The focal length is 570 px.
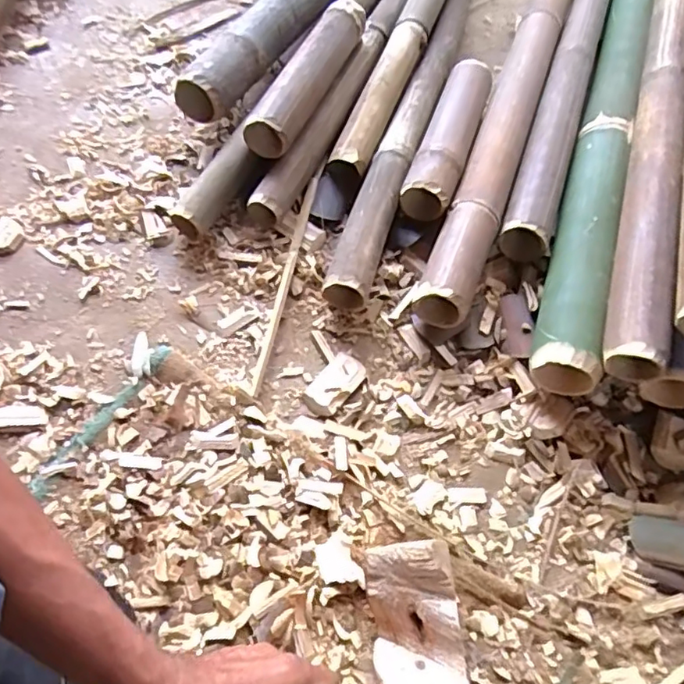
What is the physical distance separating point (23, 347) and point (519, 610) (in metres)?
0.532

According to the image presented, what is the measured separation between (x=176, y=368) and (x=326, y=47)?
0.425m

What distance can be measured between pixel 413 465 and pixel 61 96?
641mm

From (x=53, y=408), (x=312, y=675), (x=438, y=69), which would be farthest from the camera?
(x=438, y=69)

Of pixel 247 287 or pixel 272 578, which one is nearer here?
pixel 272 578

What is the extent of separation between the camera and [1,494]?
319 millimetres

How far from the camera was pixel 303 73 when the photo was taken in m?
0.659

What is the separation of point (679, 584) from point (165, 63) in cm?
83.3

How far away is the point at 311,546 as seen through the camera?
51.7 centimetres

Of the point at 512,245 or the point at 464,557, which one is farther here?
the point at 512,245

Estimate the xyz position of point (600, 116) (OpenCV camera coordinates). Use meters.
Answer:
(0.315, -0.275, 0.704)

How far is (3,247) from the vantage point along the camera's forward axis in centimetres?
62.1

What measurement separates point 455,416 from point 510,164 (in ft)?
0.980

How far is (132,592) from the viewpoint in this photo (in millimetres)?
487

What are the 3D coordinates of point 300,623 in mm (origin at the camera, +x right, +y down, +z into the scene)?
(-35, 234, 486)

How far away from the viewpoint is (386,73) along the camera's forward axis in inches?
28.38

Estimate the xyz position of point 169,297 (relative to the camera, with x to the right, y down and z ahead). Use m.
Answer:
(-0.189, -0.049, 0.620)

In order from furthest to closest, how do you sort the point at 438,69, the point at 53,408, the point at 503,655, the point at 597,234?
the point at 438,69 → the point at 597,234 → the point at 53,408 → the point at 503,655

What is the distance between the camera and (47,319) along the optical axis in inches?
23.27

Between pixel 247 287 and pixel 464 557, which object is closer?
pixel 464 557

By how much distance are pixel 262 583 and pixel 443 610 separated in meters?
0.150

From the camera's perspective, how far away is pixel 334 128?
2.309 ft

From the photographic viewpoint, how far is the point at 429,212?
2.154 feet
